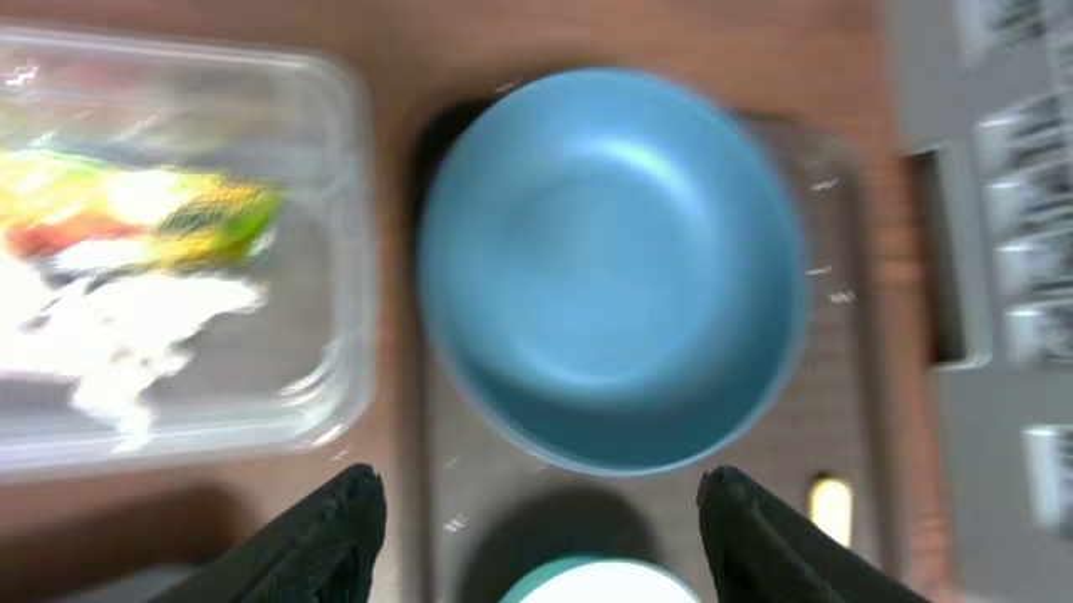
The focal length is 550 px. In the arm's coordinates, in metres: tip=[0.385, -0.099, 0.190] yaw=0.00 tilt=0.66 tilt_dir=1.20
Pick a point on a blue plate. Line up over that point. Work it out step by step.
Blue plate: at (612, 283)
Spot straight below the gripper: (435, 420)
Offset right in the picture ≈ 0.099 m
Offset up in the picture ≈ 0.077 m
Picture right, in the arm's axes = (cos(yaw), sin(yaw)) = (cos(0.00), sin(0.00)) = (1.000, 0.000)
Picture up, in the arm's axes = (-sin(yaw), cos(yaw)) = (0.000, 1.000)
Move = offset right * picture right + offset up * picture up = 0.099 * (1.000, 0.000) + 0.077 * (0.000, 1.000) = (0.099, 0.077) m
Goal = tip + move = (0.385, -0.099) + (0.099, 0.077) = (0.484, -0.022) m
Distance to move = sqrt(0.099^2 + 0.077^2) = 0.125 m
Lined up to begin with (within 0.02 m)? 0.125 >= 0.02, so no
